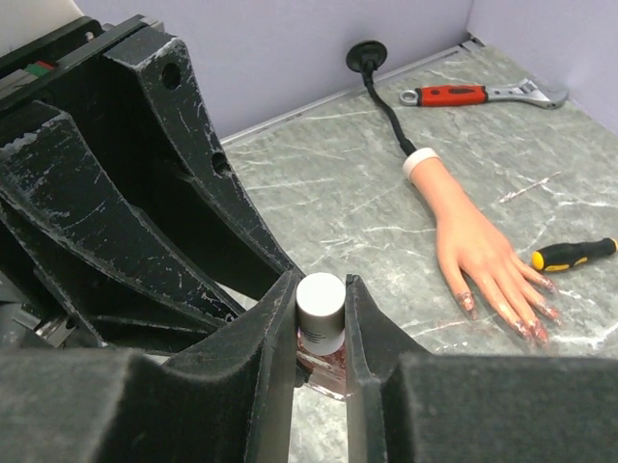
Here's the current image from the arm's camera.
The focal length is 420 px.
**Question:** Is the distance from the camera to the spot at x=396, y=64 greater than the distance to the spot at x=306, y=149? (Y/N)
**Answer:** Y

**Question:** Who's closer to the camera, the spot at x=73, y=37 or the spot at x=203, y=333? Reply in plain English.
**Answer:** When the spot at x=73, y=37 and the spot at x=203, y=333 are compared by distance to the camera, the closer is the spot at x=73, y=37.

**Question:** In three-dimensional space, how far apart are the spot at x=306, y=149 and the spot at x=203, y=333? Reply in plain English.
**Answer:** The straight-line distance between the spot at x=306, y=149 and the spot at x=203, y=333 is 19.3 inches.

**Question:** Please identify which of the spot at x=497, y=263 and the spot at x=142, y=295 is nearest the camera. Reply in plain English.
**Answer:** Of the two, the spot at x=497, y=263 and the spot at x=142, y=295, the one nearest the camera is the spot at x=142, y=295.

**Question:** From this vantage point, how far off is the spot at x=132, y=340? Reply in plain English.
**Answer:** Seen from the camera, the spot at x=132, y=340 lies at a depth of 6.3 inches.

